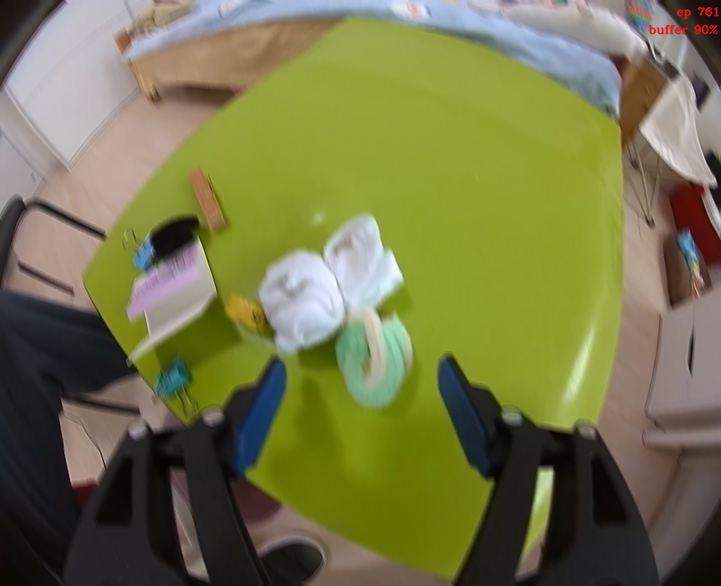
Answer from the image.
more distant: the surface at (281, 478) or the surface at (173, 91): the surface at (173, 91)
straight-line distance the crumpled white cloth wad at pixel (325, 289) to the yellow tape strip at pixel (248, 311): 0.047 meters
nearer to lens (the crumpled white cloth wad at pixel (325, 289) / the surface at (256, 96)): the crumpled white cloth wad at pixel (325, 289)
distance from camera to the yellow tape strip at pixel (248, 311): 0.134 meters
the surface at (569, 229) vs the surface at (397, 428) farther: the surface at (569, 229)
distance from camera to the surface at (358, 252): 0.118 meters
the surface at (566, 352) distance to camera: 0.142 meters
